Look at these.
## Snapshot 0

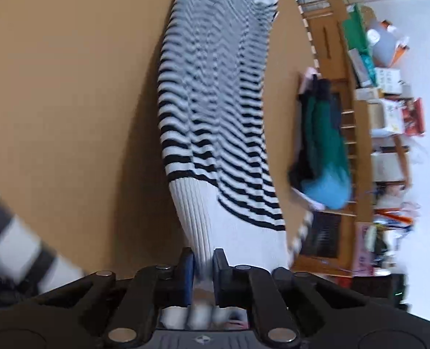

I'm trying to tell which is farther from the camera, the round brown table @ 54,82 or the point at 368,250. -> the point at 368,250
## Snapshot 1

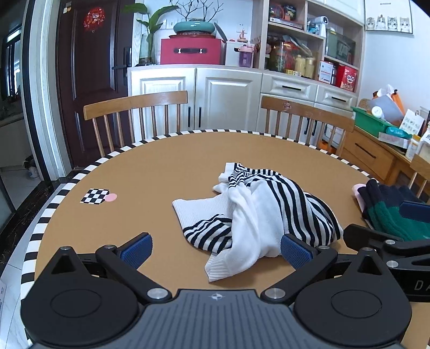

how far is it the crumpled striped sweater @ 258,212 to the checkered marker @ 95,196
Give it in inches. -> approximately 12.6 in
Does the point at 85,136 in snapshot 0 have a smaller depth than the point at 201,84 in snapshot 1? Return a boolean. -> true
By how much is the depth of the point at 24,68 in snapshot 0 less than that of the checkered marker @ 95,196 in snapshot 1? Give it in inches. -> 9.3 in
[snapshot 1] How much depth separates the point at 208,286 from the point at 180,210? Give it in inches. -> approximately 4.2 in
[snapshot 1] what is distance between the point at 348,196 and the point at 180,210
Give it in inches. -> approximately 16.6 in
